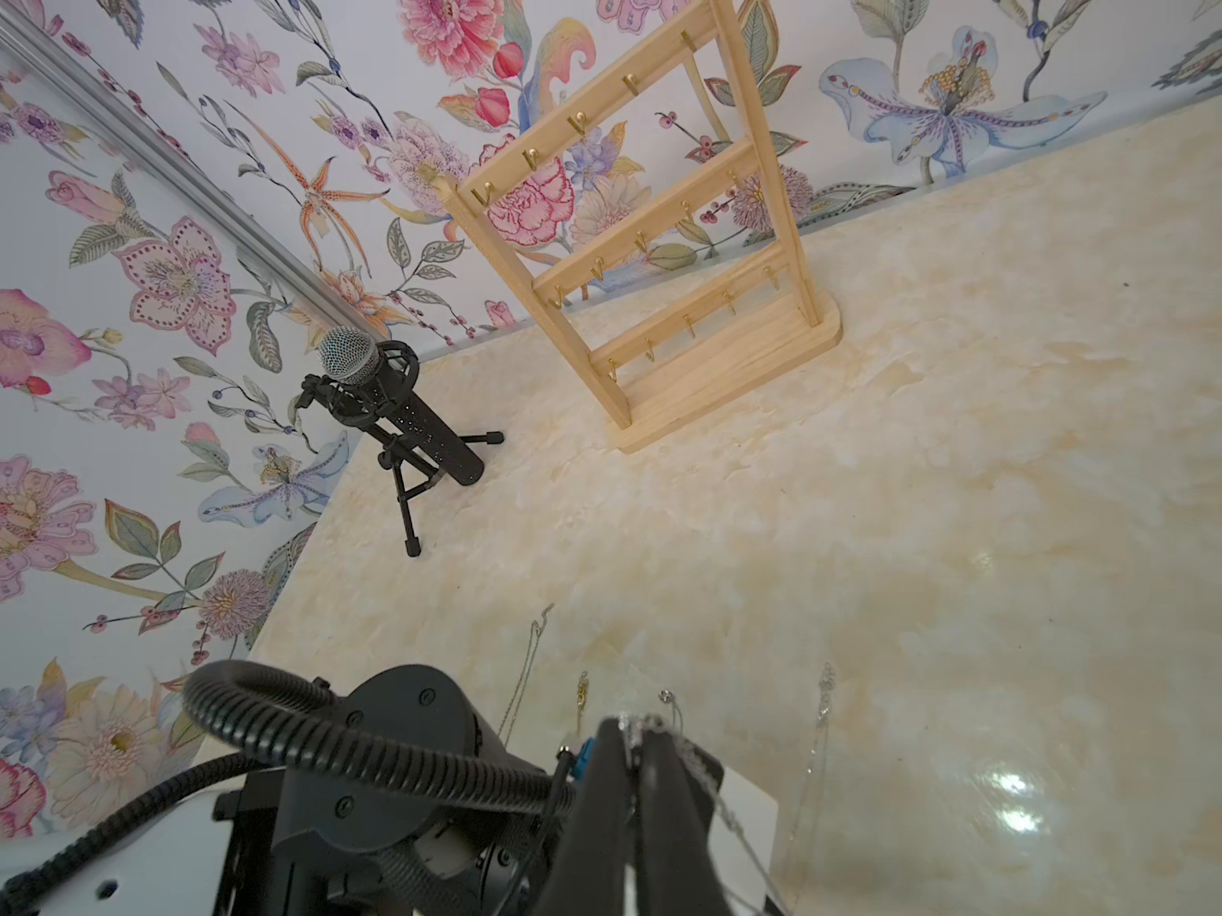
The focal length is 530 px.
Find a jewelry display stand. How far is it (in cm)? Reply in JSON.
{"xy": [770, 339], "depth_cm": 51.1}
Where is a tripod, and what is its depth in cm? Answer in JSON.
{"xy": [372, 401], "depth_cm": 51.3}
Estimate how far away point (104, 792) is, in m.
0.630
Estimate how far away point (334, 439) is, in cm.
90.3
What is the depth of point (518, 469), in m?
0.630
